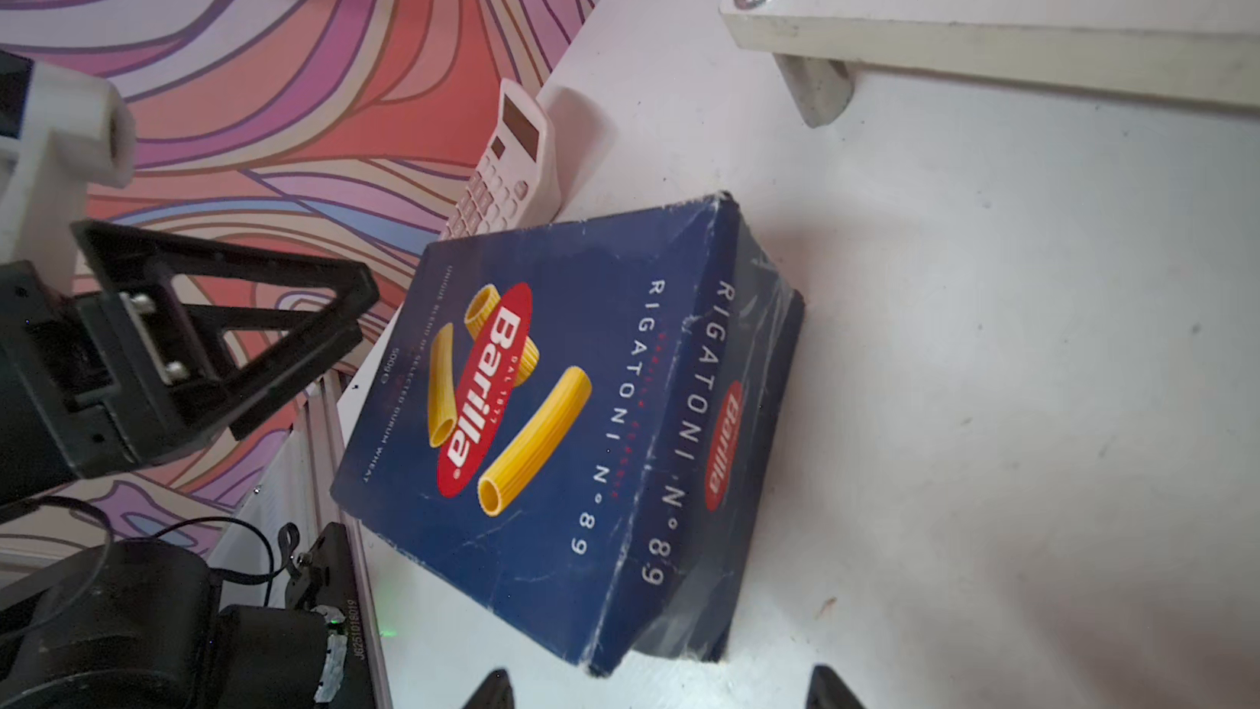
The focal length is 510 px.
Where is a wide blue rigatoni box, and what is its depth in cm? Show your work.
Position in the image: (581, 422)
Edges: (511, 626), (607, 216)
Span in the image = √((607 − 511)² + (626 − 216)²) = 421 px
Physical span ≈ 13.9 cm
Distance = focal length × physical span / span in the image = 510 × 13.9 / 421 = 16.8 cm
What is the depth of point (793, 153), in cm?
24.8
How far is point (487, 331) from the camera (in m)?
0.22
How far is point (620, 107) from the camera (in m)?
0.37
